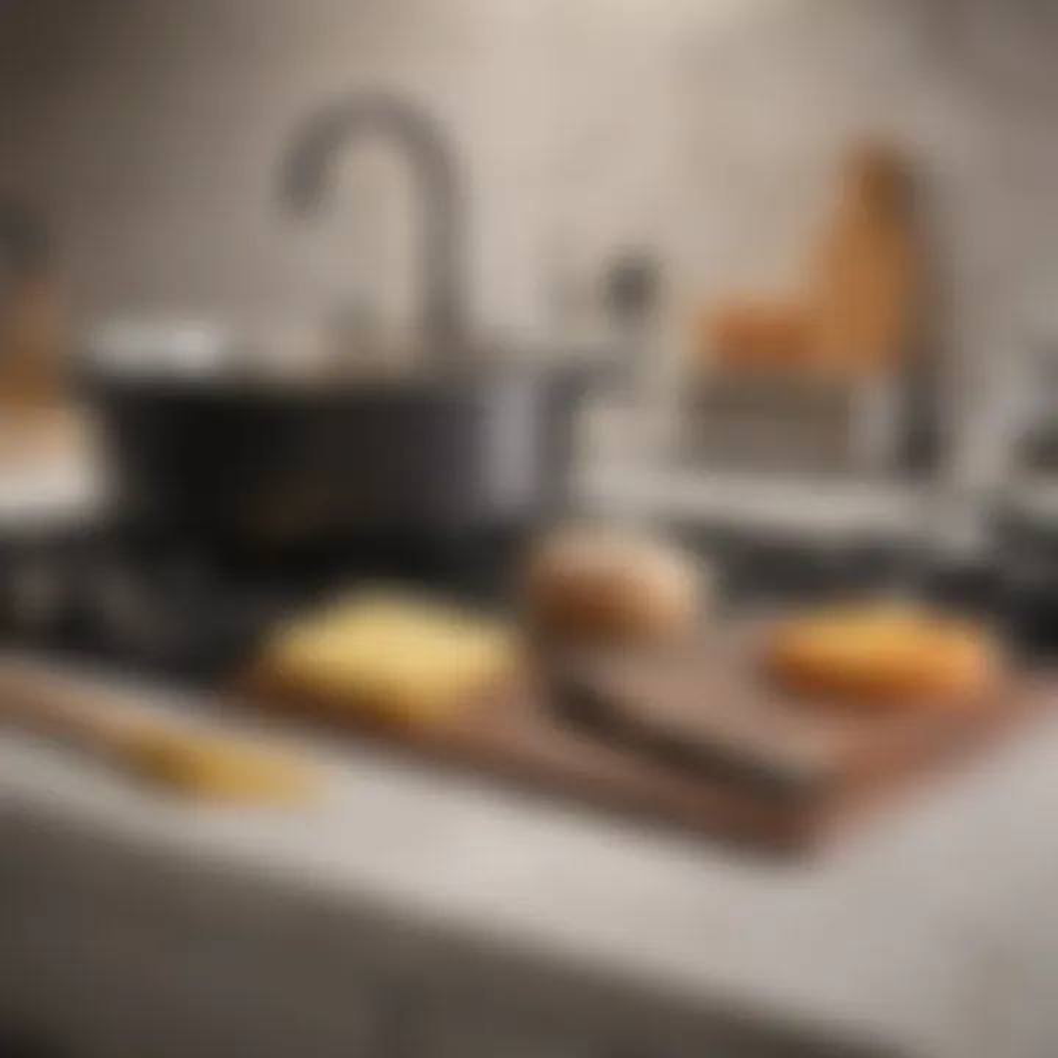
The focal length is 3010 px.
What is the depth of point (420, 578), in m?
1.79
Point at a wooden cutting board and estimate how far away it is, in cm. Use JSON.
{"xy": [695, 744], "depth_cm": 141.1}
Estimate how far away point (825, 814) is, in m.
1.37
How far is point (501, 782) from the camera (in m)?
1.45
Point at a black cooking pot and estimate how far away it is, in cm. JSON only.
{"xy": [351, 422], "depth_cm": 173.9}
